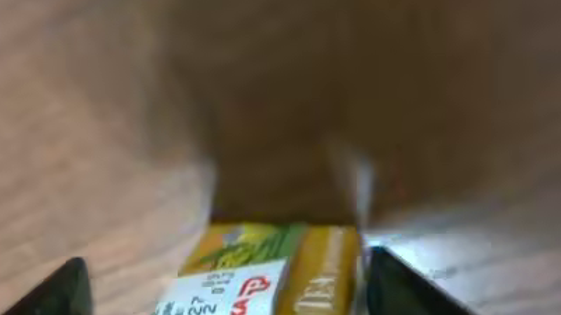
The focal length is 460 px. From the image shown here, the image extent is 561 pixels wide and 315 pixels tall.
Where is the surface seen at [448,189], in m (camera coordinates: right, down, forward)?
(0.036, 0.007, 0.105)

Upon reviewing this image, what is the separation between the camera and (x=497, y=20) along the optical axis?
92 mm

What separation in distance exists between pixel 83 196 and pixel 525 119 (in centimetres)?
10.9

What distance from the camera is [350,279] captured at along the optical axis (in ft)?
0.326

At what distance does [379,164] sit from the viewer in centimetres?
10.6

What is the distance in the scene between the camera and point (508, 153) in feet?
0.328

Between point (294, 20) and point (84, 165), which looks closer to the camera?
point (294, 20)

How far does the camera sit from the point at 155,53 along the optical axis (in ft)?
0.346

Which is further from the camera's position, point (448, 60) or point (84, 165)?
point (84, 165)

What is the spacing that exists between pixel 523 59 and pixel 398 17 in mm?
25

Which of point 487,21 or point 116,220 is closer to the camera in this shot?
point 487,21

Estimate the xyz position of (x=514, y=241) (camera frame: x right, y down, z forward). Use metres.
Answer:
(0.050, 0.018, 0.107)

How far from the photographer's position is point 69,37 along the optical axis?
0.108m

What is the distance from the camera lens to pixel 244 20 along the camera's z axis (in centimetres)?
9.9

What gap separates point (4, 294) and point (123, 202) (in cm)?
6.3

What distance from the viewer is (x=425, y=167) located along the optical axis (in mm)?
104

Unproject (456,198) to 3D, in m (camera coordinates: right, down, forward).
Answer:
(0.038, 0.009, 0.105)

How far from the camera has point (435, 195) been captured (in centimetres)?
10.6

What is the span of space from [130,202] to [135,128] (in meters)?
0.022

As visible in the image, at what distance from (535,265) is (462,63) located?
4.7 cm
